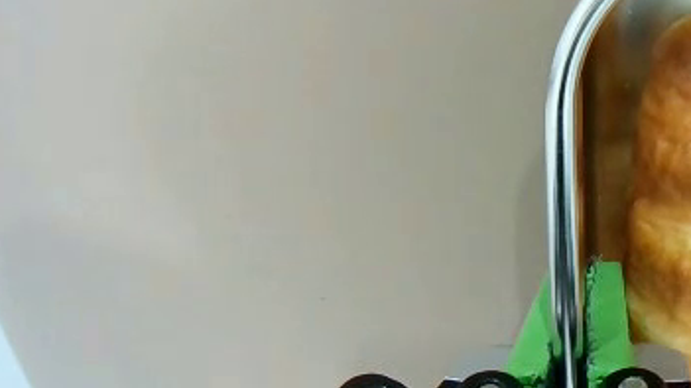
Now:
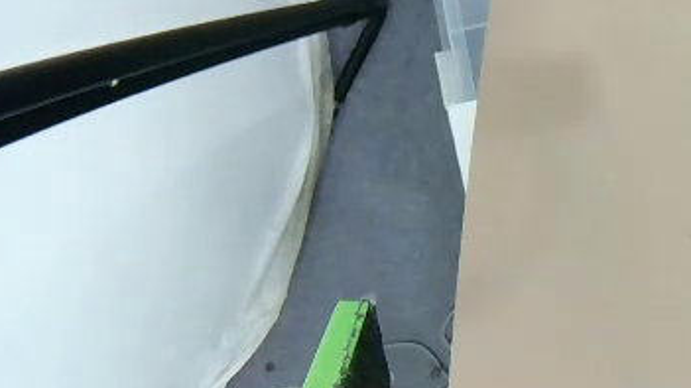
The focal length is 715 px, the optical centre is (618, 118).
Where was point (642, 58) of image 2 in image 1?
[29, 79]
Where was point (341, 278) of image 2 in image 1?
hidden
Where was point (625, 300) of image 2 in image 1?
[156, 386]
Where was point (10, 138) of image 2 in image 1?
out of view
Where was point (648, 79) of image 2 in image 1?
[44, 107]
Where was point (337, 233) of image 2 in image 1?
hidden
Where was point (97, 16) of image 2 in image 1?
out of view
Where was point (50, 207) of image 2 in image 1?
out of view
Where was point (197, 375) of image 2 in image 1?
hidden
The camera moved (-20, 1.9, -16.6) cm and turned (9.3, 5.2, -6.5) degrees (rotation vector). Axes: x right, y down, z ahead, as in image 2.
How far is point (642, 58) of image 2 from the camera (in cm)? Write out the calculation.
Same point in image 1: (29, 79)
Lens distortion: too large to triangulate
Depth by eye ≈ 31.3 cm
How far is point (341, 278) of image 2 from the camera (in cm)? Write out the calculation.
Same point in image 1: hidden, so can't triangulate
Depth by eye ≈ 124.9 cm
